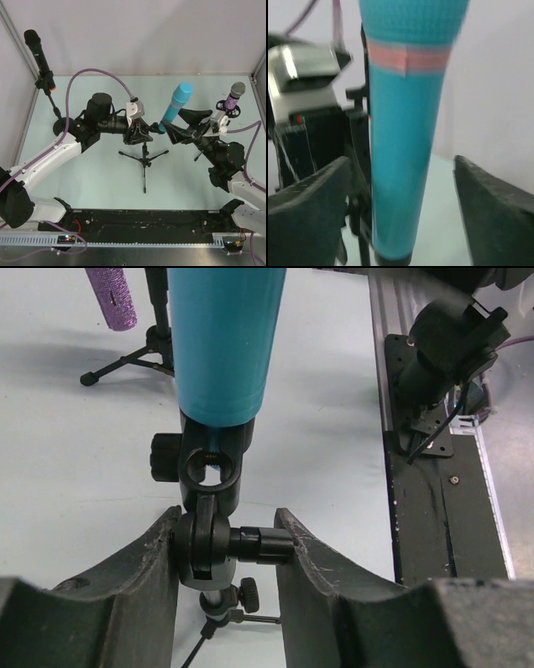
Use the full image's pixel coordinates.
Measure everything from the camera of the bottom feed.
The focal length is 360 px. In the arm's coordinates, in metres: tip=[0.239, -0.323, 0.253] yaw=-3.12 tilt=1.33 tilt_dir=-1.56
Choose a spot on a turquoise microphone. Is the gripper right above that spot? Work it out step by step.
Turquoise microphone: pixel (224, 344)
Going straight down, the gripper lands at: (231, 515)
Gap right in the image ≈ -0.004 m
Gap up in the image ≈ 0.025 m
Image right, in the arm's axes = (cos(yaw), sin(yaw)) = (cos(-3.12), sin(-3.12)) = (-1.000, -0.022)
Image up, in the arm's axes = (-sin(yaw), cos(yaw)) = (0.022, -1.000)
Move = gap right × image right + gap up × image up = -0.004 × (-1.000, -0.022) + 0.025 × (0.022, -1.000) = (0.005, -0.025) m
New position = tip + move = (0.239, -0.323) + (0.005, -0.025) = (0.244, -0.348) m
Length of the move = √(0.005² + (-0.025)²) = 0.025 m
Lined up (within 0.02 m)? 0.025 ≥ 0.02, so no
